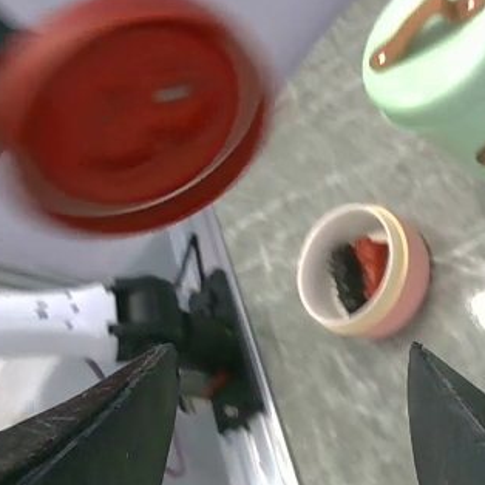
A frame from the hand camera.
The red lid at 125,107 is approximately 0.097m in width.
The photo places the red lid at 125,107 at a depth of 0.236m.
